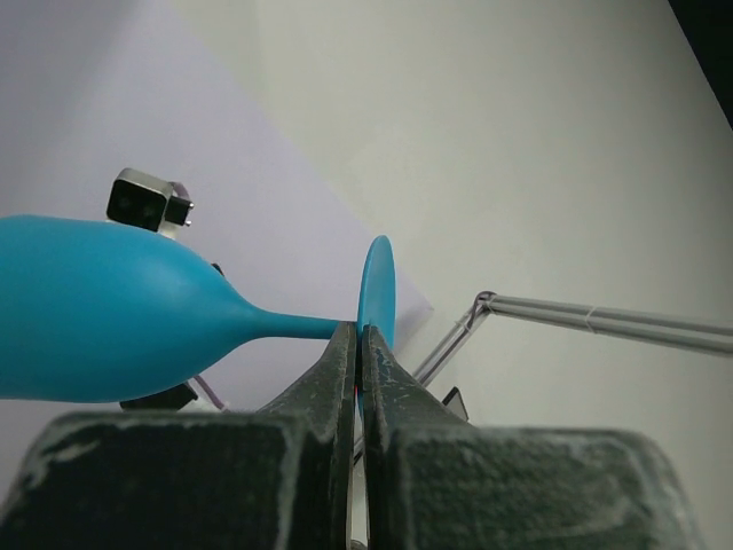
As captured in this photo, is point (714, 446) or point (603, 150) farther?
point (714, 446)

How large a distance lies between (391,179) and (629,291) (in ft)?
2.595

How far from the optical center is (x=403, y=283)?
99.4 centimetres

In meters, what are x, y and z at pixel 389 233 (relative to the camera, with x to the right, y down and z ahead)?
(0.053, -0.097, 0.974)

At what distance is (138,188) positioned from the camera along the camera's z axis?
0.355 metres

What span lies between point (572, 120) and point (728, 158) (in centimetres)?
66.4

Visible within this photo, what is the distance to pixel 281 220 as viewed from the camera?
34.55 inches

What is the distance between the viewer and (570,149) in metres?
1.155

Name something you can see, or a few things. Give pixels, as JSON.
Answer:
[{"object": "blue glass", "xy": [102, 309]}]

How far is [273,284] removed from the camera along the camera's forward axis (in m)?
0.879

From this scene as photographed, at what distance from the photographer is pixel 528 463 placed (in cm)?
3.7

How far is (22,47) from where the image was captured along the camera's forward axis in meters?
0.719

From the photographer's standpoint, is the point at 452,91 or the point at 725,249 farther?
the point at 725,249

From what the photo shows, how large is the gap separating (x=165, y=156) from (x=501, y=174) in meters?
0.739

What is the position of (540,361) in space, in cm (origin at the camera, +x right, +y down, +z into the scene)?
(44.7, 21.3, 114.2)

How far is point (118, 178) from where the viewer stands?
351mm

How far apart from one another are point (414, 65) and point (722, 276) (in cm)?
121.7
